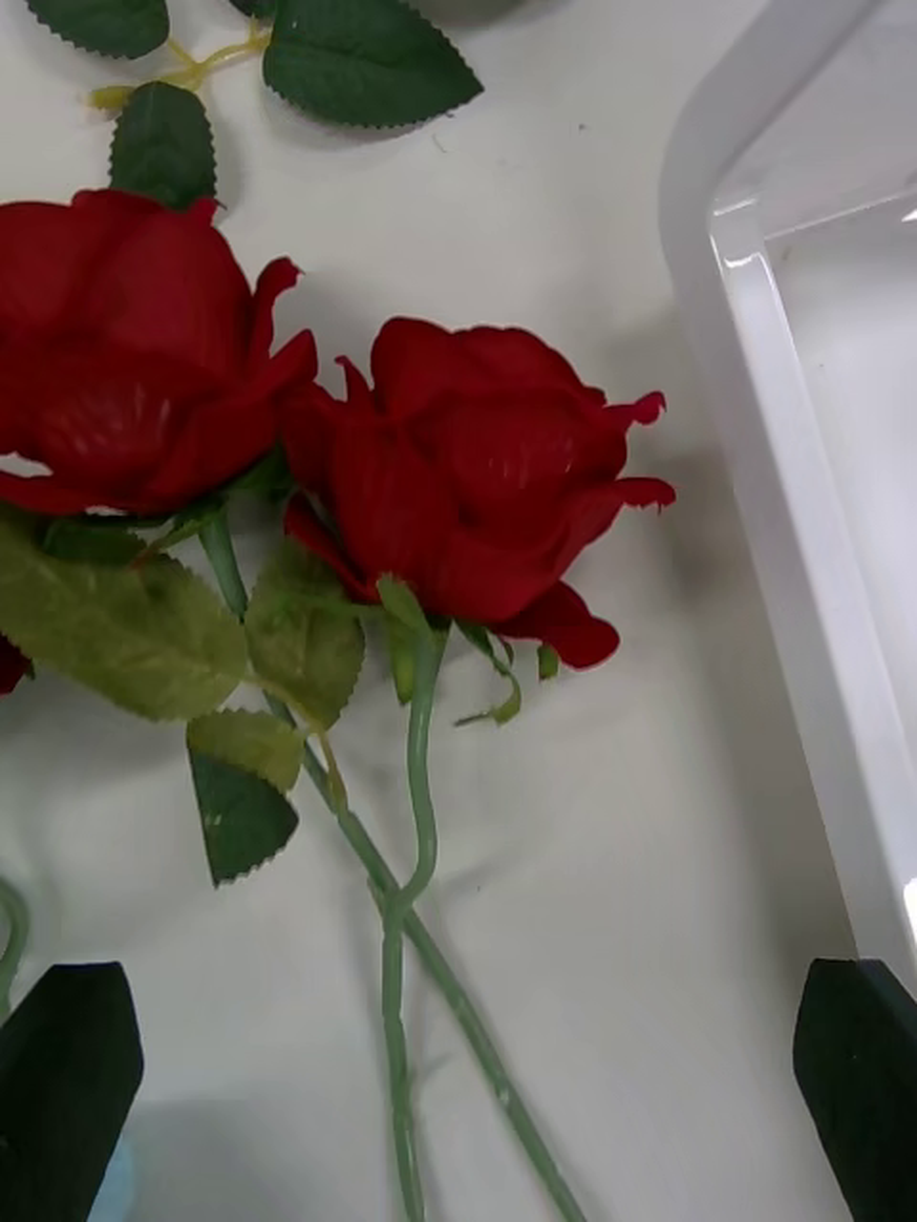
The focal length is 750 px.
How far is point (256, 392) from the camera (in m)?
0.149
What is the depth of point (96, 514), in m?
0.168
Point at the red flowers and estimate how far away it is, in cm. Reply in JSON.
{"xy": [461, 497], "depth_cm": 14.4}
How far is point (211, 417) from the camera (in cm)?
14.6
